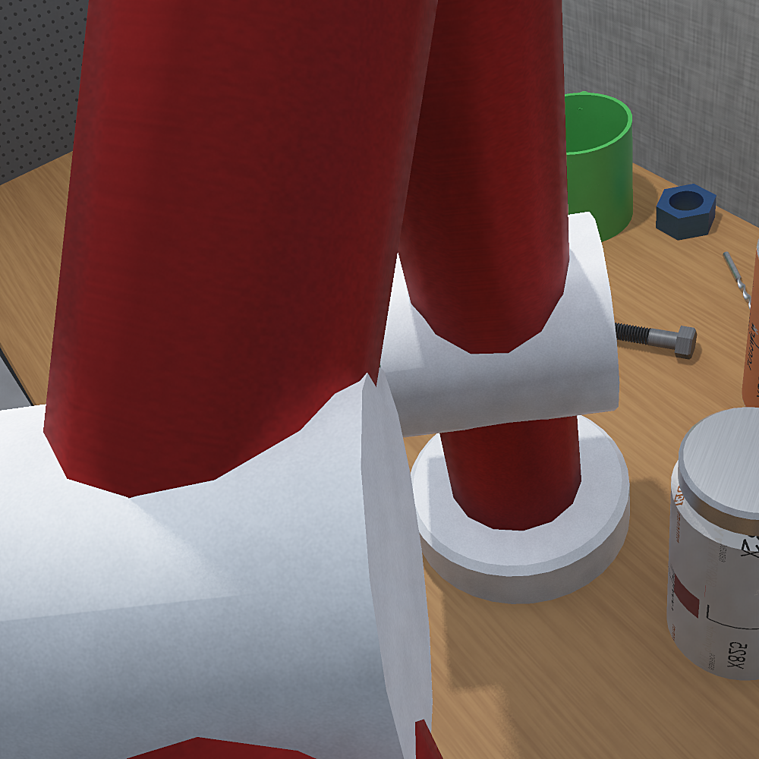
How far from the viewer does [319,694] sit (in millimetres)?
186

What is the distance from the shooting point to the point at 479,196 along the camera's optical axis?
1.140 feet

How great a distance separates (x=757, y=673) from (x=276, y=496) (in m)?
0.370

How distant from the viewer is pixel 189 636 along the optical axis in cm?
18.7

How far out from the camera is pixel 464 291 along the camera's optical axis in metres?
0.394

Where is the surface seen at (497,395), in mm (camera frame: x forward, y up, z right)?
(442, -7, 53)

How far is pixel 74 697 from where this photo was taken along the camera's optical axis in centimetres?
19.1

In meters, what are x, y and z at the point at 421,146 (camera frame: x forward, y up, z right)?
(0.331, 0.079, 0.014)

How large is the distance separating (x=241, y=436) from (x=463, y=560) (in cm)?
35.1

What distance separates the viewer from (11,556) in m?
0.195

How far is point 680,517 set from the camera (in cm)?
42.8

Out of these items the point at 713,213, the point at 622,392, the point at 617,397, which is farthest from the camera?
the point at 713,213

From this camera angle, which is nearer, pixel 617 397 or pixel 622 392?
pixel 617 397

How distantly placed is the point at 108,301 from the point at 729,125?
1079 mm

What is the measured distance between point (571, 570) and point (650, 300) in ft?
0.811

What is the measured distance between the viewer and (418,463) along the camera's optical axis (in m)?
0.579
